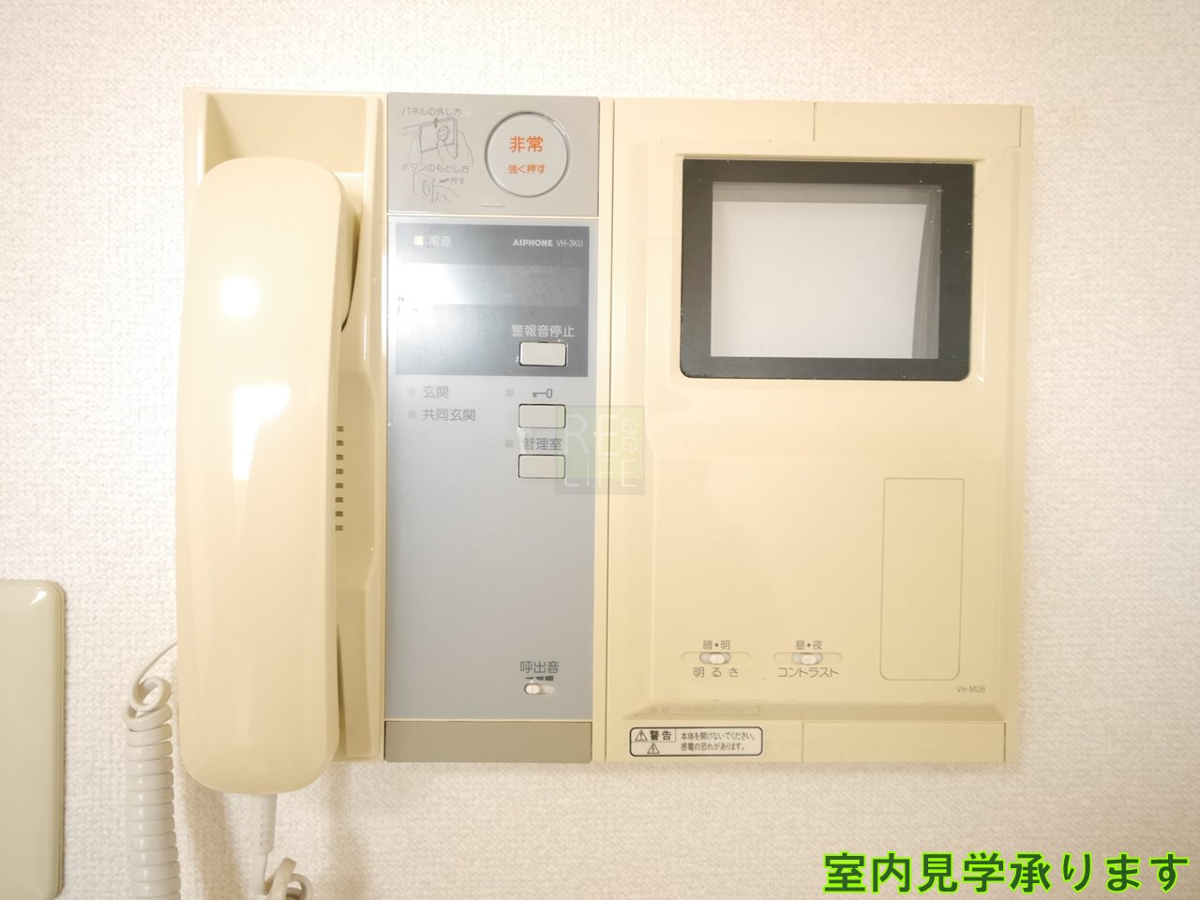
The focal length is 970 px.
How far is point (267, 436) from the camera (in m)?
0.295
